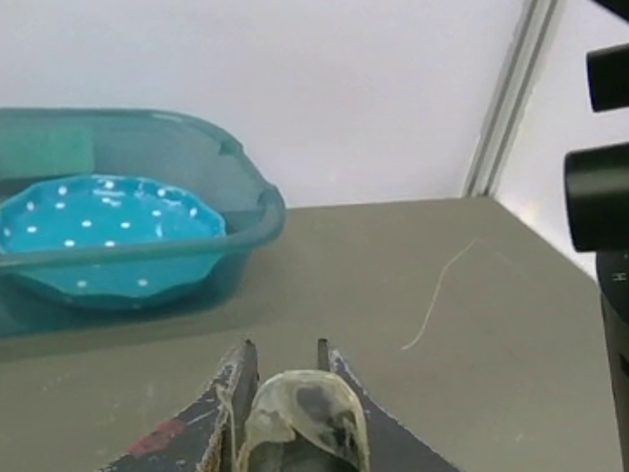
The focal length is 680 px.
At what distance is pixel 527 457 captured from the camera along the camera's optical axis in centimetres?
47.5

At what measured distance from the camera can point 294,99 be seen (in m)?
0.728

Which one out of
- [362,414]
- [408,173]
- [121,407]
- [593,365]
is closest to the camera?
[362,414]

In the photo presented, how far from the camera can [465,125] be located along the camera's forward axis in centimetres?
84.6

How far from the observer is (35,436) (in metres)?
0.410

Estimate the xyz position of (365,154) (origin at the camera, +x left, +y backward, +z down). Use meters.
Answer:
(-0.060, -0.805, -0.095)

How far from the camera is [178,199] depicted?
0.655m

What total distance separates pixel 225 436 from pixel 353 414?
2.2cm

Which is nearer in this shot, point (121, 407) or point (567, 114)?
point (121, 407)

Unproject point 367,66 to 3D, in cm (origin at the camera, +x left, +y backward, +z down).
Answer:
(-5.7, -74.4, -18.3)

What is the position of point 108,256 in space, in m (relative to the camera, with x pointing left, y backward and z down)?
(0.139, -0.453, 0.014)

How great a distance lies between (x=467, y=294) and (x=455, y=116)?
0.273 metres

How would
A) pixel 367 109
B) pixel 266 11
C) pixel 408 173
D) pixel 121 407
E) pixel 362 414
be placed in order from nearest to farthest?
pixel 362 414 → pixel 121 407 → pixel 266 11 → pixel 367 109 → pixel 408 173

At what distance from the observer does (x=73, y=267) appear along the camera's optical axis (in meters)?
0.440

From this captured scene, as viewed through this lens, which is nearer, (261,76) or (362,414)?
(362,414)

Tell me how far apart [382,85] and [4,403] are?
515 mm

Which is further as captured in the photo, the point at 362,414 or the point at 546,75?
the point at 546,75

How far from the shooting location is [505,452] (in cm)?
47.6

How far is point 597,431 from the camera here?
51.3cm

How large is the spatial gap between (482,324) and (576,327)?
10.0cm

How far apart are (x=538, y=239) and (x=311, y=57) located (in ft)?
1.079

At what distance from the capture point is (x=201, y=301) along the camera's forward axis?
0.557 meters

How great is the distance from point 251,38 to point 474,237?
12.57 inches
